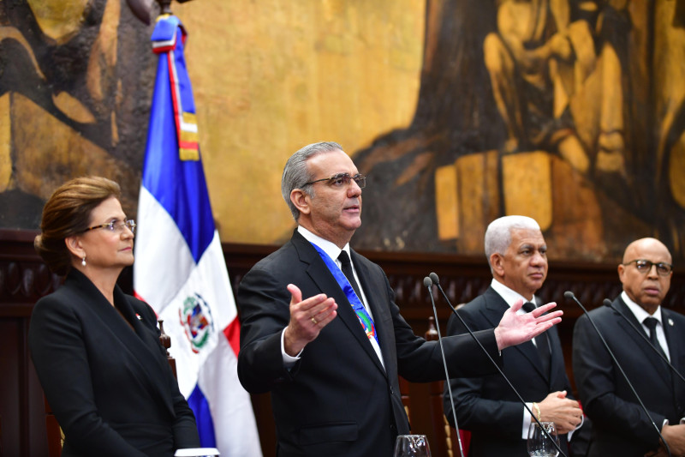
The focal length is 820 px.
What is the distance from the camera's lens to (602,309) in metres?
5.07

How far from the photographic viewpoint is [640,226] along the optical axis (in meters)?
8.81

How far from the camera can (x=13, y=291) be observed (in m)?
4.40

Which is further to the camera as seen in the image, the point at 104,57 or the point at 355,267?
the point at 104,57

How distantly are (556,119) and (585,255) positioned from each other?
1.42 m

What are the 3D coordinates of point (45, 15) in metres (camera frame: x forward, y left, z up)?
(4.85, 1.76, 1.26)

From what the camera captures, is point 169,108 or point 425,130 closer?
point 169,108

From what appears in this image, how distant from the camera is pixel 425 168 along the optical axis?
23.5ft

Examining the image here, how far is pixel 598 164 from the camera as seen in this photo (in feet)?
28.1

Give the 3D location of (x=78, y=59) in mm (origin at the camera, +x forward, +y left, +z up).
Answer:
(5012, 1621, 1035)

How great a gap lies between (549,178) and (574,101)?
0.95 metres

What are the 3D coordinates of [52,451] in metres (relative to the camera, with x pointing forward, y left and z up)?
(3.41, 1.21, -0.93)

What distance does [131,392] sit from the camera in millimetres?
2814

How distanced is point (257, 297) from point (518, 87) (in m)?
5.70

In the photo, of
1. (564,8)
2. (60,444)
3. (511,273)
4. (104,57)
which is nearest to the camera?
(60,444)

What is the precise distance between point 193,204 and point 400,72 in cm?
298

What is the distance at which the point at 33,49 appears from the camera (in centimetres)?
477

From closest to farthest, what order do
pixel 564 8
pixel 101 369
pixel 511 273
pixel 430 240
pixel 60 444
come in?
pixel 101 369, pixel 60 444, pixel 511 273, pixel 430 240, pixel 564 8

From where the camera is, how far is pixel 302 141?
20.5ft

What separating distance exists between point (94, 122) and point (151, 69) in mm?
572

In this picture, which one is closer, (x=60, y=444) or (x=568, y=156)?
(x=60, y=444)

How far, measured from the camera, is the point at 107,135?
16.9 ft

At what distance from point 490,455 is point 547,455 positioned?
1178 millimetres
